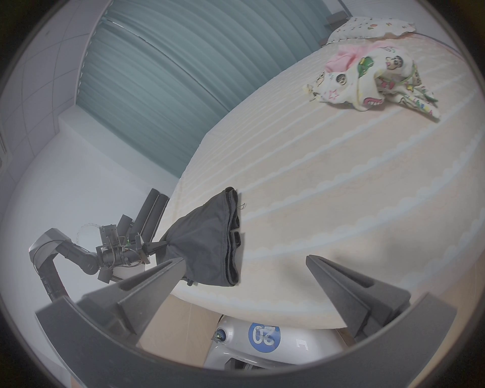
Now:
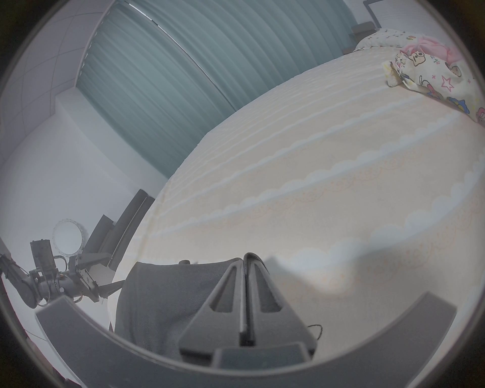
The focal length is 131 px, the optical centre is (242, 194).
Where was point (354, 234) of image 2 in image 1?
[250, 182]
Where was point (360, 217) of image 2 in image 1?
[253, 178]
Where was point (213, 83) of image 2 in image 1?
[205, 88]
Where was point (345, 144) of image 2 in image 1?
[261, 150]
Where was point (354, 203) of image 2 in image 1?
[253, 174]
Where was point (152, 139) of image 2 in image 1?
[158, 143]
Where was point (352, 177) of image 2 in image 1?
[257, 165]
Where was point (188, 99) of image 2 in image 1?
[185, 105]
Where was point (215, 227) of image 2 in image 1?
[214, 192]
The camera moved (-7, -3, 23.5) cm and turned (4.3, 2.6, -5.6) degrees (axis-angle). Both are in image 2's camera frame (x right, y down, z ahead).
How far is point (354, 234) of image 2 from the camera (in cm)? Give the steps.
Same point in image 1: (250, 182)
Lens distortion: too large to triangulate
Depth by eye ≈ 7.1 cm
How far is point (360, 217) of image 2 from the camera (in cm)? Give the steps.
Same point in image 1: (253, 178)
Lens distortion: too large to triangulate
Depth by eye ≈ 7.4 cm
